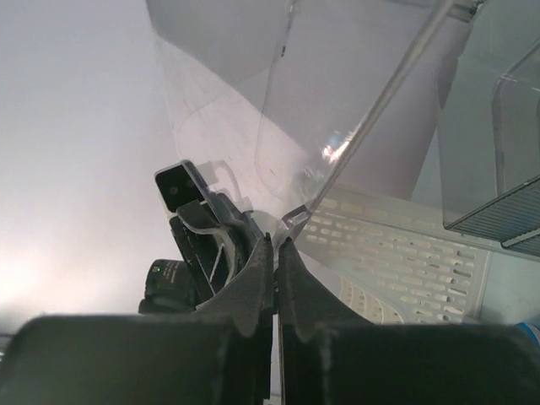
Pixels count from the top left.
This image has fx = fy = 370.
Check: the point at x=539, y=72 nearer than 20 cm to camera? no
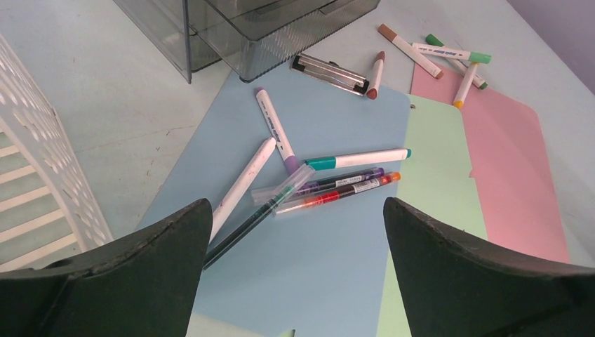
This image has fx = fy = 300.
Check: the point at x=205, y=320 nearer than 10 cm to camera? no
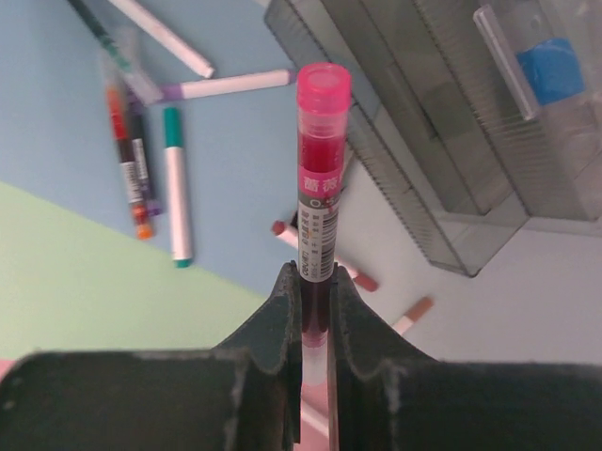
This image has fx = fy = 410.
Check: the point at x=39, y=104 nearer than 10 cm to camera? no
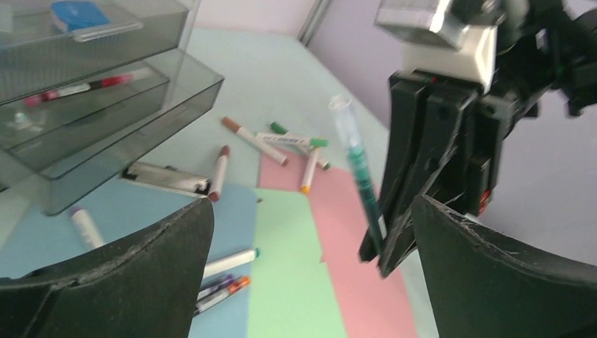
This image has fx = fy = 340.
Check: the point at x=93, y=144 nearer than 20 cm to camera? no
